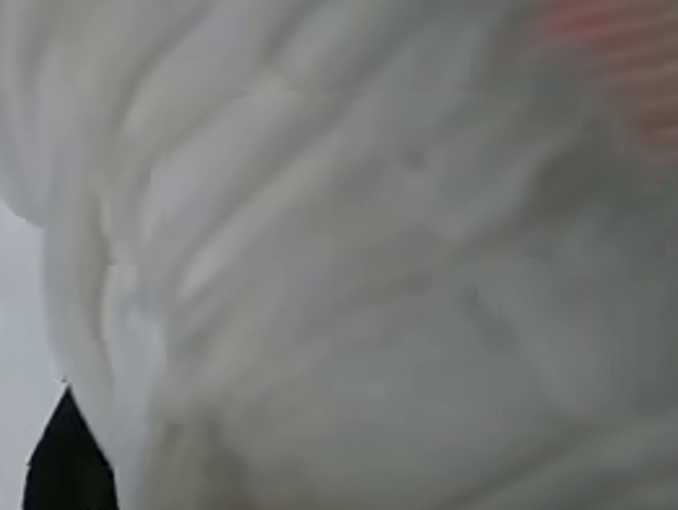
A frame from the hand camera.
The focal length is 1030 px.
* **depth at pixel (x=284, y=441):** 0.090 metres
* **pixel (x=440, y=438) camera range:** 0.087 metres
* **Distance (pixel (x=284, y=441), pixel (x=333, y=160)):** 0.026 metres
* **viewer distance to pixel (x=570, y=115):** 0.097 metres
